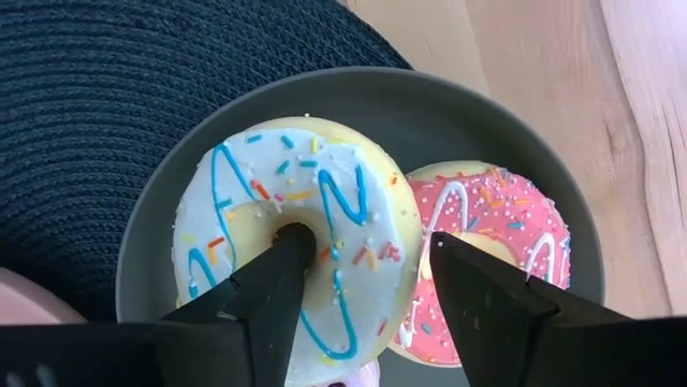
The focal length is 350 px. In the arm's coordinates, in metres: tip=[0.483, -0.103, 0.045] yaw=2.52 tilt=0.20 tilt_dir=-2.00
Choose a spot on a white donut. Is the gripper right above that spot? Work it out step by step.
White donut: pixel (367, 228)
Where the gripper would land: (375, 253)
Error right in the picture ≈ -0.003 m
Error up in the picture ≈ 0.010 m
Picture right, in the arm's axes = (cos(yaw), sin(yaw)) = (cos(2.52), sin(2.52)) = (-0.813, 0.582)
Picture up, in the arm's axes = (-sin(yaw), cos(yaw)) = (-0.582, -0.813)
Move = error right * picture right + error up * picture up = -0.003 * (-0.813, 0.582) + 0.010 * (-0.582, -0.813) = (-0.003, -0.010) m
New position = tip + move = (0.483, -0.103) + (-0.003, -0.010) = (0.480, -0.113) m
Length of the move = sqrt((-0.003)^2 + (-0.010)^2) = 0.010 m
Lined up (within 0.02 m)? 0.010 < 0.02, so yes
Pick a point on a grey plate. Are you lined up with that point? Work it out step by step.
Grey plate: pixel (161, 215)
Where the gripper would land: (375, 253)
Error right in the picture ≈ -0.087 m
Error up in the picture ≈ 0.003 m
Picture right, in the arm's axes = (cos(yaw), sin(yaw)) = (cos(2.52), sin(2.52)) = (-0.813, 0.582)
Picture up, in the arm's axes = (-sin(yaw), cos(yaw)) = (-0.582, -0.813)
Move = error right * picture right + error up * picture up = -0.087 * (-0.813, 0.582) + 0.003 * (-0.582, -0.813) = (0.069, -0.053) m
New position = tip + move = (0.483, -0.103) + (0.069, -0.053) = (0.552, -0.156) m
Length of the move = sqrt(0.069^2 + (-0.053)^2) = 0.087 m
Lined up (within 0.02 m)? 0.087 >= 0.02, so no
